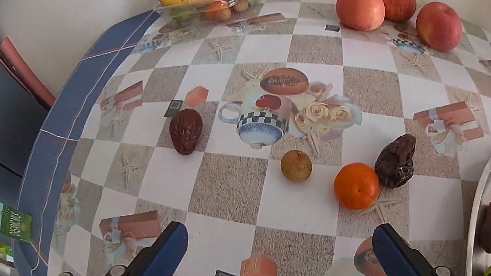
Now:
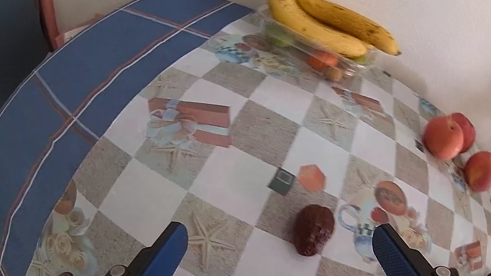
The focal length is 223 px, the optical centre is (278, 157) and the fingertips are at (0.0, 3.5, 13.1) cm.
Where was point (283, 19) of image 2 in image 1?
[169, 2]
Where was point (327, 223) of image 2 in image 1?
[188, 121]
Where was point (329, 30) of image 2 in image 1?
out of view
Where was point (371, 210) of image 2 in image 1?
[257, 99]
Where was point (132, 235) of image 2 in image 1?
[94, 183]
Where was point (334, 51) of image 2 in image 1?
out of view
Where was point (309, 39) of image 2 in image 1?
[187, 3]
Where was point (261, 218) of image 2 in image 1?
[160, 139]
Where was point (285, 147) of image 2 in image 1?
[177, 85]
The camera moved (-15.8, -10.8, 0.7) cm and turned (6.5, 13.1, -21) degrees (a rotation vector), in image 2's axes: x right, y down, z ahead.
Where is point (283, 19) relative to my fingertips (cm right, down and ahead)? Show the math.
In image 1: (169, 2)
Lens distortion: too large to triangulate
Depth by eye ≈ 27.1 cm
Right of the camera ≈ 0.8 cm
Down from the camera ≈ -19.5 cm
From the fingertips = (right, down, depth) - fingertips = (0.8, -19.5, 27.1) - (0.0, 3.5, 13.1) = (0.8, -23.0, 14.0) cm
Between the fingers? no
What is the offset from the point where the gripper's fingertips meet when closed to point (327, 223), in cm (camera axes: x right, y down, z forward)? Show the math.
In image 1: (188, 121)
Lens distortion: small
Without the rotation = (188, 121) rotated by (-6.5, -13.1, 21) degrees = (143, 101)
Shift in x = 143 - 327 = -184 px
Pixels from centre = 143 - 278 = -135 px
Depth = (focal length × move right - pixels from centre × move ahead) / shift = (223 × (-15.8) - (-135) × 0.7) / (-184) = (-3523.4 - (-94.5)) / (-184) = -3428.9 / (-184) = 18.6 cm
Right of the camera ≈ 4.3 cm
Down from the camera ≈ 5.7 cm
From the fingertips = (right, down, depth) - fingertips = (4.3, 5.7, 18.6) - (0.0, 3.5, 13.1) = (4.3, 2.2, 5.5) cm
Between the fingers? no
